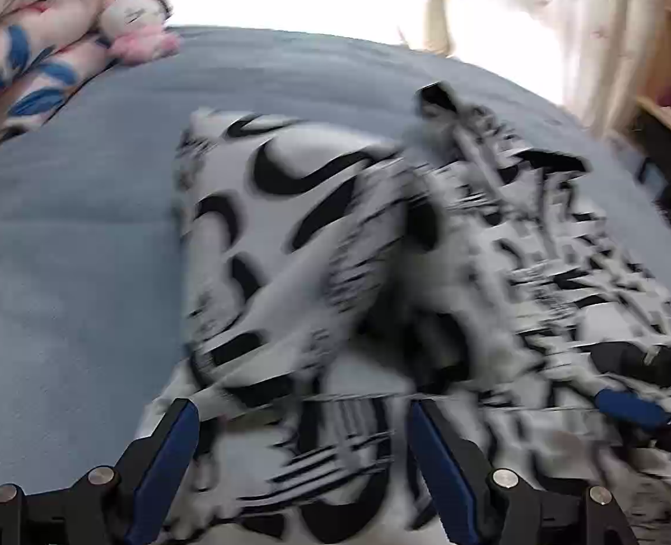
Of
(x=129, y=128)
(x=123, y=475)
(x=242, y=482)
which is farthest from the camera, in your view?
(x=129, y=128)

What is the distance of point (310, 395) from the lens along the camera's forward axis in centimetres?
17.6

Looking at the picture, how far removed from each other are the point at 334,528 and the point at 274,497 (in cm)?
3.2

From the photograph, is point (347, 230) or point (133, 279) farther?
point (133, 279)

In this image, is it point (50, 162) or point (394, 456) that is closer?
point (394, 456)

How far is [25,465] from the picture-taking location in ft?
0.384

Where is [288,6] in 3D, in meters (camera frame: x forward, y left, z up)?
(0.928, 0.124, 0.884)

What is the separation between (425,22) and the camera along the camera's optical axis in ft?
3.145

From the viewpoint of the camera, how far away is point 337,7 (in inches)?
36.99

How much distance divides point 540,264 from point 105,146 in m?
0.514

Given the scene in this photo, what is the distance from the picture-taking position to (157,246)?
0.836ft

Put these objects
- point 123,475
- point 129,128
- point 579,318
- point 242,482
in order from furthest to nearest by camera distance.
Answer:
point 129,128 → point 579,318 → point 242,482 → point 123,475

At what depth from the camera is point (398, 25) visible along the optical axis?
3.203 ft

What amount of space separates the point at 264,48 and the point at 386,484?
0.892 metres

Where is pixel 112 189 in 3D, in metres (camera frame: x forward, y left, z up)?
(0.300, 0.218, 0.089)

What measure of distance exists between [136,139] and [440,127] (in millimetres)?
394

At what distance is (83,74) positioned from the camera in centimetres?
47.4

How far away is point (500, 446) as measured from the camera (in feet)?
0.565

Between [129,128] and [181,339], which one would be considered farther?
[129,128]

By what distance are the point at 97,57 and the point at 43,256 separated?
1.858ft

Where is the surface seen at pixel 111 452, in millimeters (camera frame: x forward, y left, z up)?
(140, 114, -91)

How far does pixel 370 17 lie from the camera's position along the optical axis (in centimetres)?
96.2

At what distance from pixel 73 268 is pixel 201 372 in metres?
0.165
